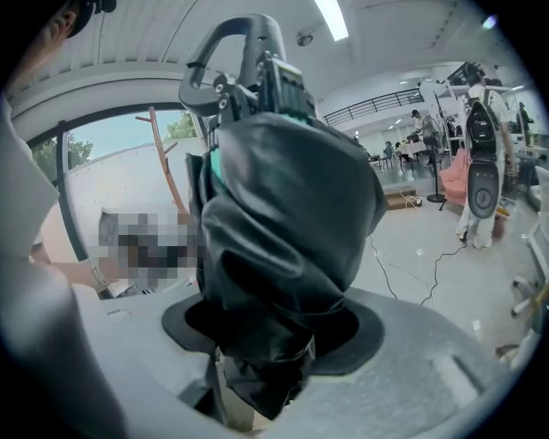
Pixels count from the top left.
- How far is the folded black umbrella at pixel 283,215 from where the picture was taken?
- 2.5 in.
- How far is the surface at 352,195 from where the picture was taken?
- 2.5 in.
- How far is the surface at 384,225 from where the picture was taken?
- 60.2 in.
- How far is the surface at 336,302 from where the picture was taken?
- 2.6 in.
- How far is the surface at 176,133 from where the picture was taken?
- 47.2 in.
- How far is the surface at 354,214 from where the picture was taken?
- 2.6 in.
